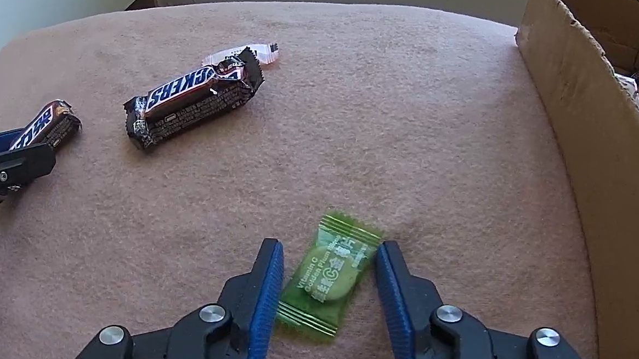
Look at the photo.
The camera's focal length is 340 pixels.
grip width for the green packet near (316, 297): 0.021 m
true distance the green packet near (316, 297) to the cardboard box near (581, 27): 0.154 m
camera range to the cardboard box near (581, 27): 0.105 m
